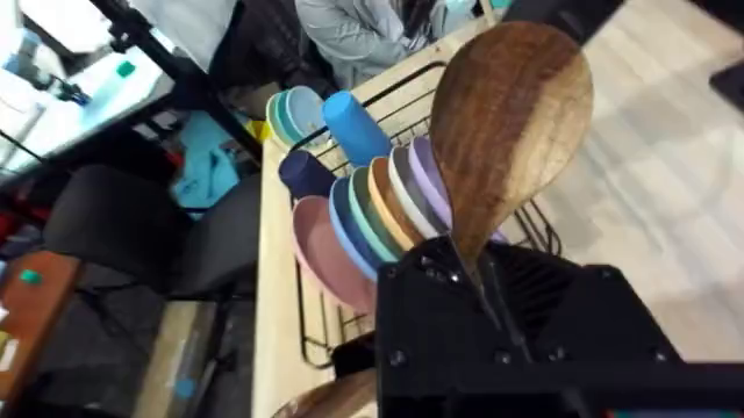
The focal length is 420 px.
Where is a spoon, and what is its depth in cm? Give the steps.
Pixel: (506, 129)
Endpoints: (444, 183), (572, 41)
Apparent span = √((572 − 444)² + (183 − 41)²) = 191 px
Actual span ≈ 8.0 cm
Depth = focal length × actual span ÷ apparent span = 420 × 8.0 ÷ 191 = 17.6 cm
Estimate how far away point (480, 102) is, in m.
0.180
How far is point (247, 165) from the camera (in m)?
2.083
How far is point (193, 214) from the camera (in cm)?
184.0
